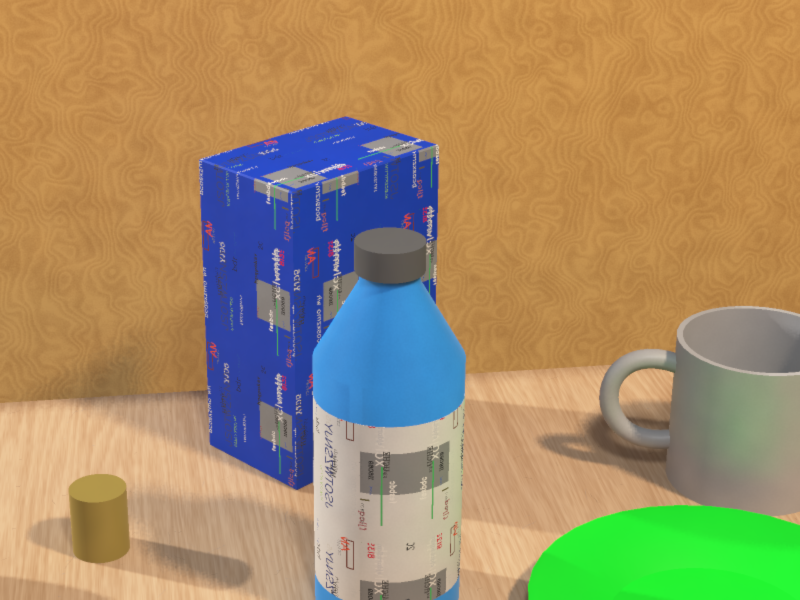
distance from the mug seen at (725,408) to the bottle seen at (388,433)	20 centimeters
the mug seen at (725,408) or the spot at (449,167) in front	the mug seen at (725,408)
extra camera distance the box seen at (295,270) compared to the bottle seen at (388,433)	11 centimeters
